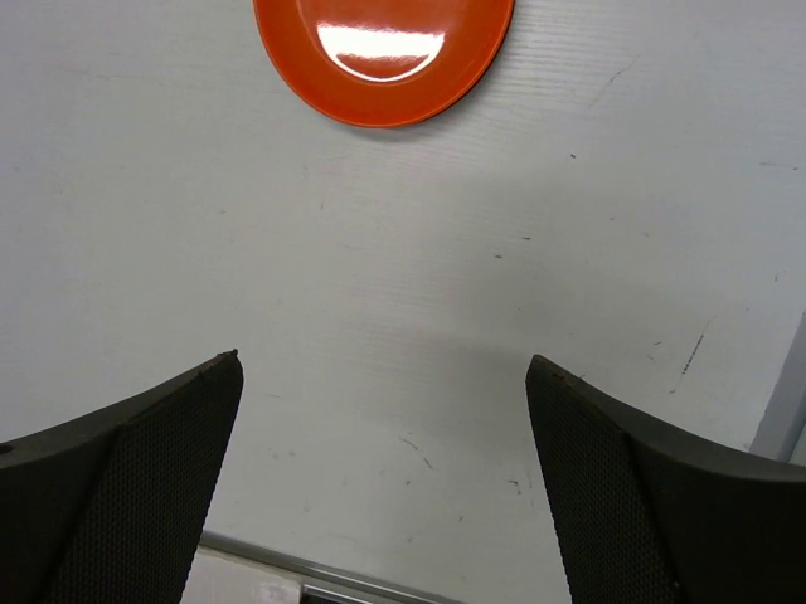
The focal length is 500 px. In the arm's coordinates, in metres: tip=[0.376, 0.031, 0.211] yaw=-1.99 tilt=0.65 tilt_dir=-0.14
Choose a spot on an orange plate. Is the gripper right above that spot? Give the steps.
Orange plate: pixel (382, 50)
Spot straight below the gripper: (455, 260)
Offset right in the image ≈ -0.048 m
Offset up in the image ≈ 0.130 m
Image right, in the arm's axes = (cos(yaw), sin(yaw)) = (cos(-1.99), sin(-1.99)) = (-0.407, -0.913)
Image up, in the arm's axes = (-sin(yaw), cos(yaw)) = (0.913, -0.407)
Move = offset right × image right + offset up × image up = -0.048 × (-0.407, -0.913) + 0.130 × (0.913, -0.407) = (0.138, -0.009) m
New position = tip + move = (0.376, 0.031) + (0.138, -0.009) = (0.514, 0.022) m
Length of the move = √(0.138² + (-0.009)²) = 0.138 m
Lined up (within 0.02 m)? 0.138 ≥ 0.02, so no
